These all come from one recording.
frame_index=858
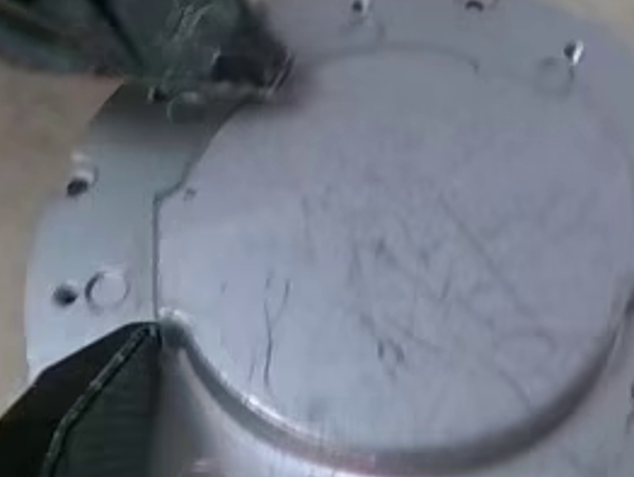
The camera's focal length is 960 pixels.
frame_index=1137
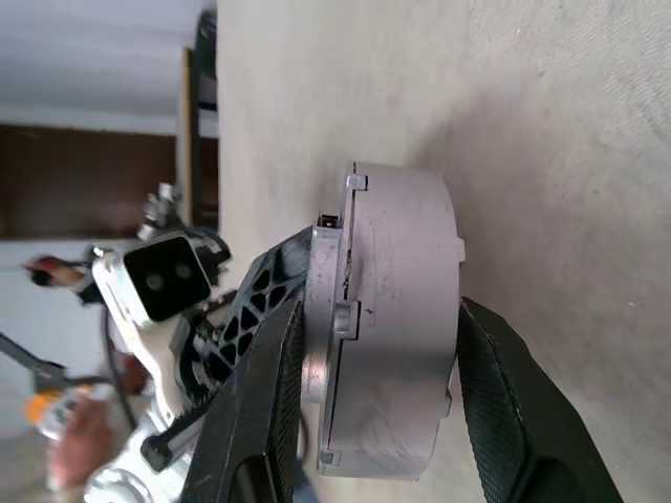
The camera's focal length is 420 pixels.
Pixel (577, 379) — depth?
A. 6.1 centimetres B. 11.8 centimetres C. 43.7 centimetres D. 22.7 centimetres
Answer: B
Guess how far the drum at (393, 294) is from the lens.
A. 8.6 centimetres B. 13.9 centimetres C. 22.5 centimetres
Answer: A
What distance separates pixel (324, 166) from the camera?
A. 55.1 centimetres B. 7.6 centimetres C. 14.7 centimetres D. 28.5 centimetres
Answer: D
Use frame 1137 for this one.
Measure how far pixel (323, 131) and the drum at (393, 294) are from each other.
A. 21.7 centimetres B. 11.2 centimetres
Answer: A
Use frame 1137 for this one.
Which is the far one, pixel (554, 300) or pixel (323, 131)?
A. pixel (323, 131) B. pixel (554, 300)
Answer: A
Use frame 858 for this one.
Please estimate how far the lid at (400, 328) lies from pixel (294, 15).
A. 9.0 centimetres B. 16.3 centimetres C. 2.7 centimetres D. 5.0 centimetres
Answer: D
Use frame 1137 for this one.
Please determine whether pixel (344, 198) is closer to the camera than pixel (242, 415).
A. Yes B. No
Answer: B
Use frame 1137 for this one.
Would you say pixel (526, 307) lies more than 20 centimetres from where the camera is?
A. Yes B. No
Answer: B
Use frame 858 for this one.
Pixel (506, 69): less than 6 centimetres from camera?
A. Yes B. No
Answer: B
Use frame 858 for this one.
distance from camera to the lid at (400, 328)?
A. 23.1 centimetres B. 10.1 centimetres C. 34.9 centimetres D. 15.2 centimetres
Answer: B
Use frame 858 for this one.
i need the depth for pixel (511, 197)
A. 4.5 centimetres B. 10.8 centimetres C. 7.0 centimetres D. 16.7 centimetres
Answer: B
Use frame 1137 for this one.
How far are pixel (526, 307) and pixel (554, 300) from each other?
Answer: 1.1 centimetres
